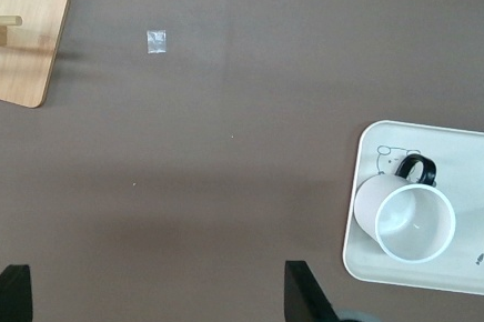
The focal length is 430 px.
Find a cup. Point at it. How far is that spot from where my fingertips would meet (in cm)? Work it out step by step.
Where the fingertips would meet: pixel (160, 272), depth ≈ 16.4 cm
Cup: pixel (410, 217), depth ≈ 57.7 cm
Ahead = object depth − fingertip depth = 57.7 − 16.4 = 41.3 cm
Right of the fingertips ≈ 31.1 cm
Down from the fingertips ≈ 8.2 cm
Distance = √(ahead² + right² + down²) = √(41.3² + 31.1² + 8.2²) = 52.3 cm
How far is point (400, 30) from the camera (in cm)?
57.0
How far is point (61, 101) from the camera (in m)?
0.575
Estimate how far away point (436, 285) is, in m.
0.586
